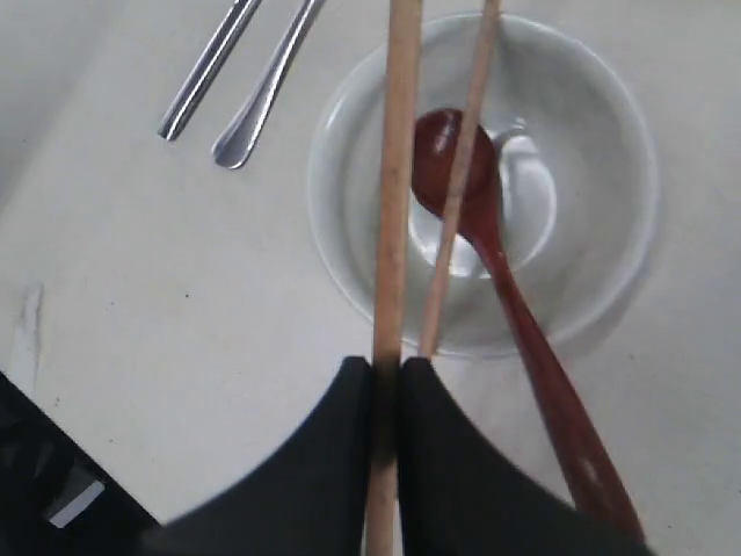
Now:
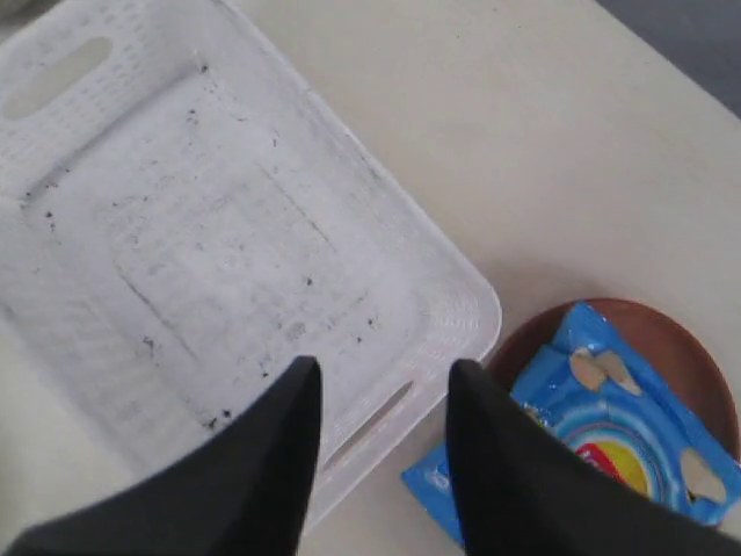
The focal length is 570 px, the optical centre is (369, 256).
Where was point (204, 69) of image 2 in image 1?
out of view
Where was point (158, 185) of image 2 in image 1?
out of view
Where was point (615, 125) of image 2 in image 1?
out of view
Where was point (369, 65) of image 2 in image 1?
out of view
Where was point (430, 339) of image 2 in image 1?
out of view
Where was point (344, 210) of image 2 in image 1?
out of view
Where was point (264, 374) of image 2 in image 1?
out of view
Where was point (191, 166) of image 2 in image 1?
out of view
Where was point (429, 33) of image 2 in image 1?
out of view
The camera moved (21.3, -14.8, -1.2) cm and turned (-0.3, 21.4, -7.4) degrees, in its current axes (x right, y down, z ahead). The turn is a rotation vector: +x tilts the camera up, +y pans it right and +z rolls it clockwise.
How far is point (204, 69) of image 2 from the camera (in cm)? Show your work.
In image 1: out of view, so can't triangulate
Depth by eye ~ 31.3 cm
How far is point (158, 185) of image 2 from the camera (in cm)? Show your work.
In image 1: out of view, so can't triangulate
Depth by eye ~ 30.3 cm
